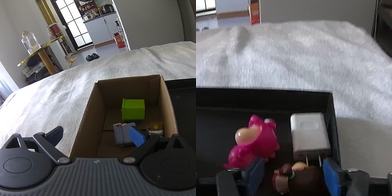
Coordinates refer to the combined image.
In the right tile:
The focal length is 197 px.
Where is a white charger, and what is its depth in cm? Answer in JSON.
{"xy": [310, 136], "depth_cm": 17.8}
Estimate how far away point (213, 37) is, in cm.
46.8
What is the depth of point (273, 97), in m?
0.218
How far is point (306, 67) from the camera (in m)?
0.322
